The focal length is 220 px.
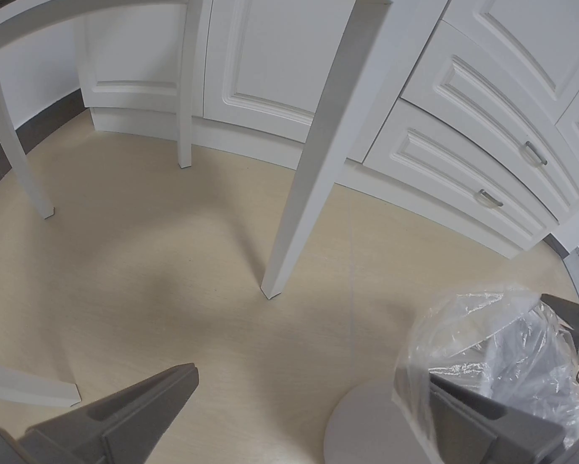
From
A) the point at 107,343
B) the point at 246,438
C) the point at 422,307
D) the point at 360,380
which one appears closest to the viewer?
the point at 246,438

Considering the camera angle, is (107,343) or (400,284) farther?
(400,284)

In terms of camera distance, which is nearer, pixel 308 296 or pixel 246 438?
pixel 246 438

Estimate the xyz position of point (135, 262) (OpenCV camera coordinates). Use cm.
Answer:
(-25.1, 4.4, 30.8)

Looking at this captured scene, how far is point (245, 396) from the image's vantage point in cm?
22.8

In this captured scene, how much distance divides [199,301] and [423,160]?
1.874 ft

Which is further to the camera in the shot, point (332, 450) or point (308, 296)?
point (308, 296)

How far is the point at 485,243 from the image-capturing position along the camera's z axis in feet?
2.058

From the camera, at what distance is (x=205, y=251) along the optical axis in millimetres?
355

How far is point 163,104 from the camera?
46.2 cm

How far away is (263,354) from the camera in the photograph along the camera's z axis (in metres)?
0.270

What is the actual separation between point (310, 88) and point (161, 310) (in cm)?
48.7

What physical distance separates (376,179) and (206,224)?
435 millimetres

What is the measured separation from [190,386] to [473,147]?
0.657 metres

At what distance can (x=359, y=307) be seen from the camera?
0.357 meters

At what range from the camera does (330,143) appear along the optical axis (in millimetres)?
143

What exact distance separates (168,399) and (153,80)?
2.025 feet

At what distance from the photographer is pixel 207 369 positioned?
0.785ft

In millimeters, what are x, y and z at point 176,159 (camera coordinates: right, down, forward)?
(-279, -188, 504)

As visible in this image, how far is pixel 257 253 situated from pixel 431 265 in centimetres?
42.8

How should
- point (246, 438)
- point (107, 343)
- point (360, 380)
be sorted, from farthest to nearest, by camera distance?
point (360, 380) → point (107, 343) → point (246, 438)

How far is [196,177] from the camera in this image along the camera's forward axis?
47.4 cm

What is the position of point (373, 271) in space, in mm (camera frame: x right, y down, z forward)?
(172, 77, 420)
